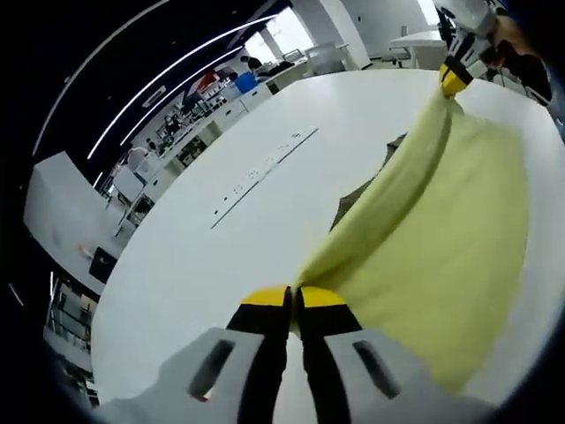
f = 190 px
<question>How far would I have to move to get from point (x=147, y=129) to point (x=298, y=168) in a straight line?
(A) 20.5 ft
(B) 9.8 ft
(C) 42.8 ft</question>
<answer>(A) 20.5 ft</answer>
<question>Could you check if point (x=425, y=221) is closer to the camera than 0.23 ft?
(A) Yes
(B) No</question>
<answer>(B) No</answer>
<question>Estimate depth: point (x=325, y=49).
(A) 6.0 ft
(B) 2.7 ft</question>
<answer>(A) 6.0 ft</answer>
<question>Can you tell if point (x=298, y=168) is closer to the camera than point (x=147, y=129)?
(A) No
(B) Yes</question>
<answer>(B) Yes</answer>
<question>What's the camera depth reading for point (x=131, y=239)?
(A) 2.1 ft
(B) 3.9 ft
(C) 1.2 ft</question>
<answer>(A) 2.1 ft</answer>
<question>Distance between point (x=190, y=148) and point (x=191, y=86) please
(A) 7.6 ft
(B) 12.8 ft</question>
<answer>(A) 7.6 ft</answer>
